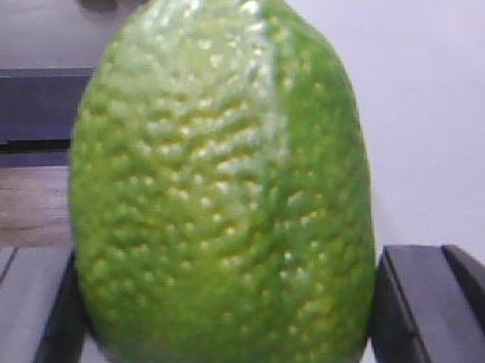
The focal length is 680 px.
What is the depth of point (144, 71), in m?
0.115
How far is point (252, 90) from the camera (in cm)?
10.9
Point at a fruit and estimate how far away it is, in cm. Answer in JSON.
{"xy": [221, 183], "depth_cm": 10.5}
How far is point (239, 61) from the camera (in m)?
0.112
